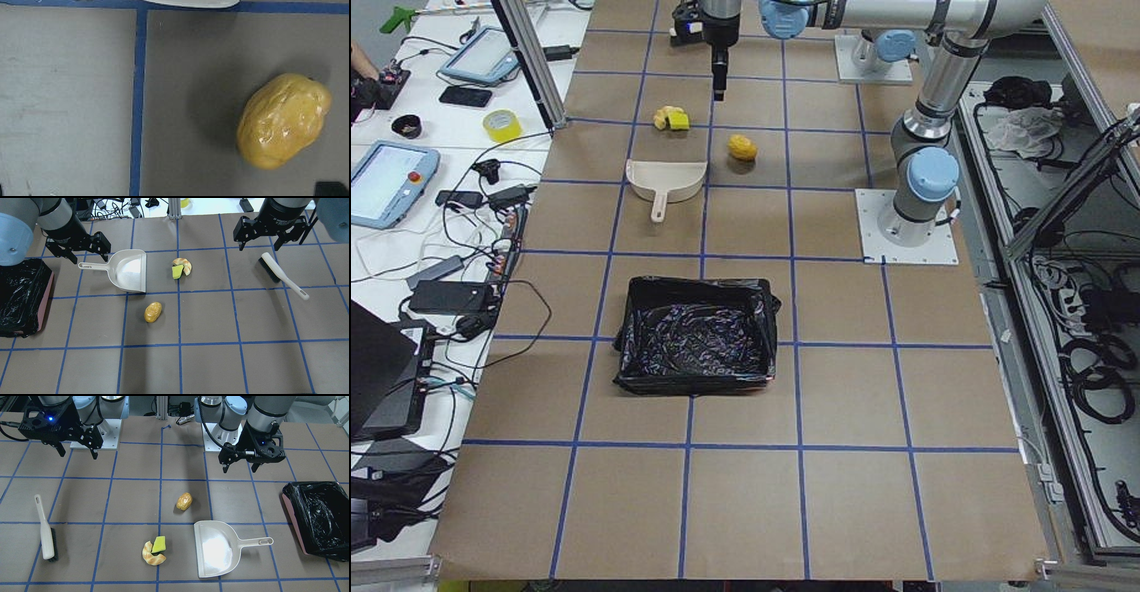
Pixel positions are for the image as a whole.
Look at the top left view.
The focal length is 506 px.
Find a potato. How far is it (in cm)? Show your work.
Pixel: (283, 121)
Edge pixels: (239, 150), (325, 86)
Apparent size = sqrt((325 - 239)^2 + (150 - 86)^2) = 107 px
True size: about 9.5 cm
Depth = focal length * true size / apparent size = 506 * 9.5 / 107 = 44.9 cm
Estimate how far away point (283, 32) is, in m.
0.47
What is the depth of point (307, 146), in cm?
47.9
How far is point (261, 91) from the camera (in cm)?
46.3
